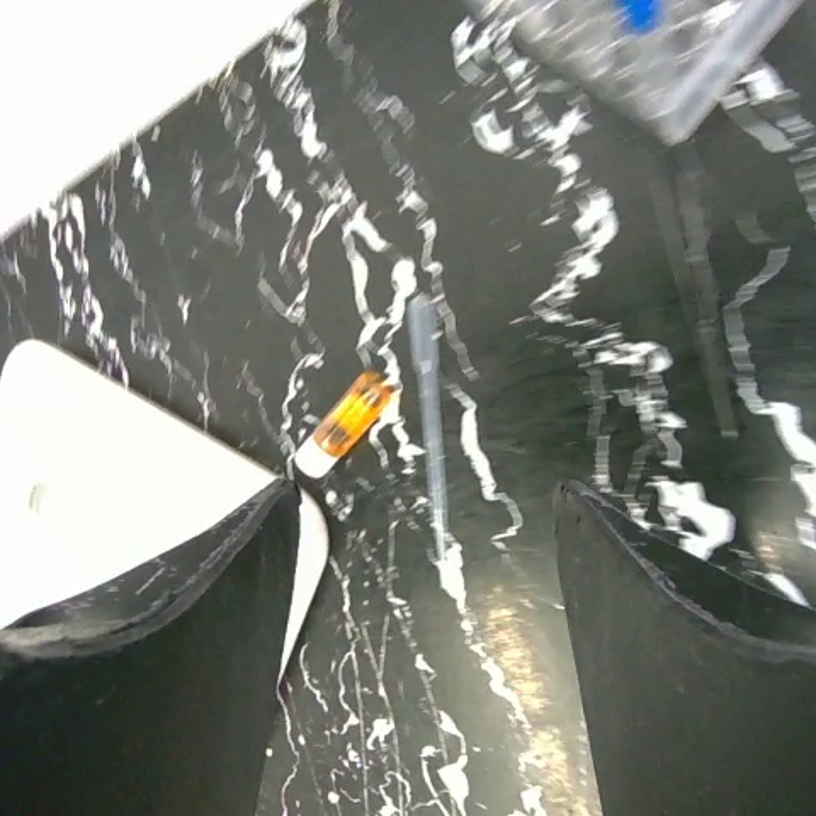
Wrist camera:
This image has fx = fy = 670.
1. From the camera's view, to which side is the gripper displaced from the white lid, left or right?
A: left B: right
B
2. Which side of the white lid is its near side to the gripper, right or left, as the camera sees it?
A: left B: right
B
